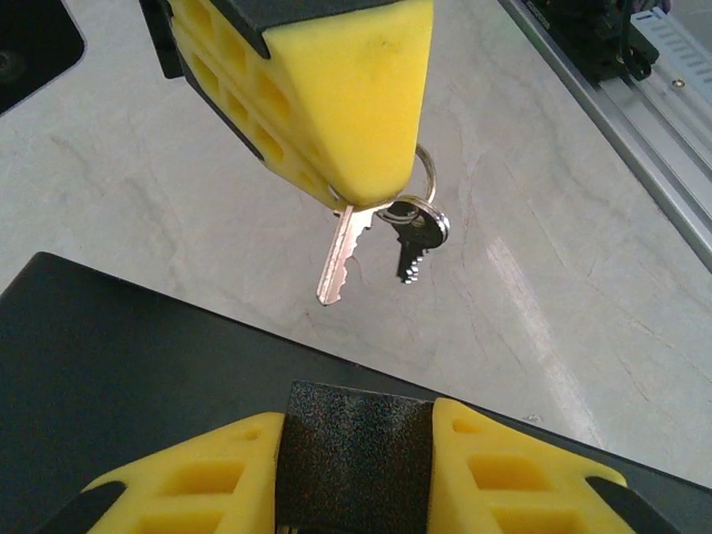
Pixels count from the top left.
distance from camera to the table located at (167, 190) in centimetres? A rough figure will do.
=> 36 centimeters
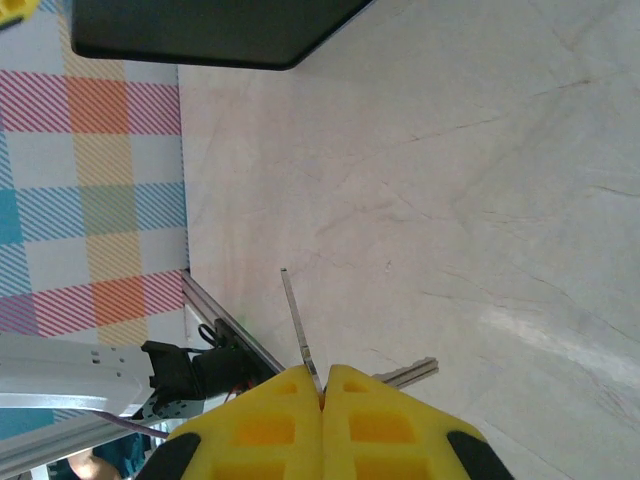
distance from camera to the spot at (273, 209) in centimetres? A rough figure will do.
=> 42 centimeters
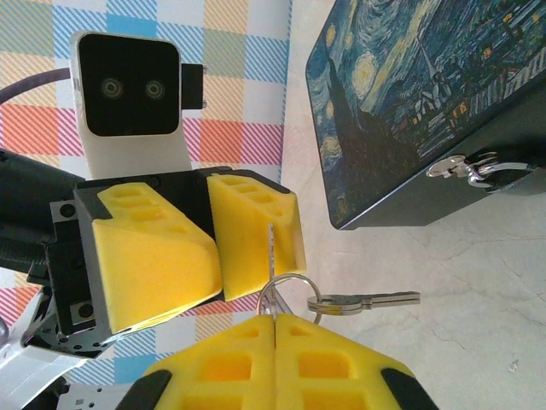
distance from camera to the spot at (148, 219) in centimetres? A rough figure will do.
=> 10 centimeters
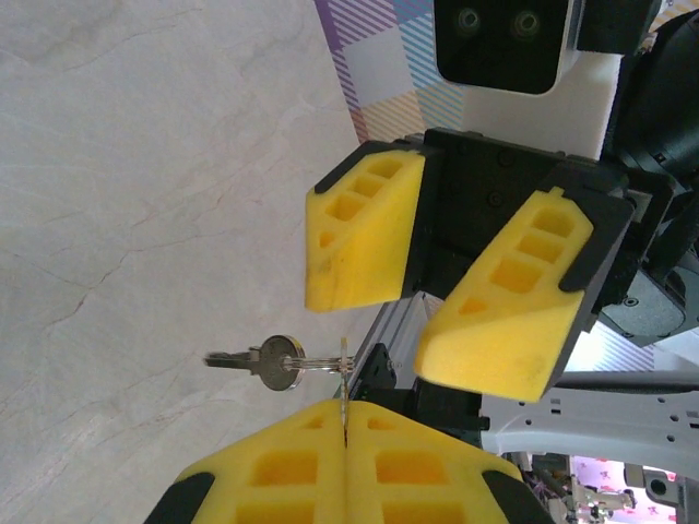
distance from camera to the table located at (142, 198) in centimetres? A rough figure will do.
=> 29 centimeters
